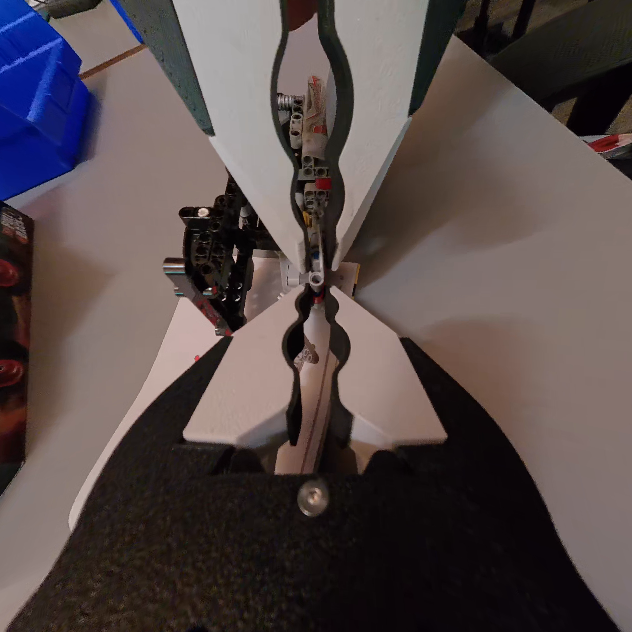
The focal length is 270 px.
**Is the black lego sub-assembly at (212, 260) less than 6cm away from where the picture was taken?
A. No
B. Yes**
A.

